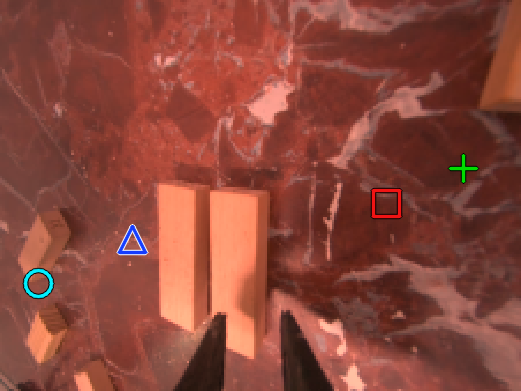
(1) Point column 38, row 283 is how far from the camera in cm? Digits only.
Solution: 22
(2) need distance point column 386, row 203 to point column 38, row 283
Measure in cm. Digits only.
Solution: 33
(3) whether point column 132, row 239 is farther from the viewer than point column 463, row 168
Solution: yep
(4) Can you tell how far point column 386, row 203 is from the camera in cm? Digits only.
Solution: 9
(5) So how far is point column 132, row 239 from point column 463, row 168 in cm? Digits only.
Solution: 18
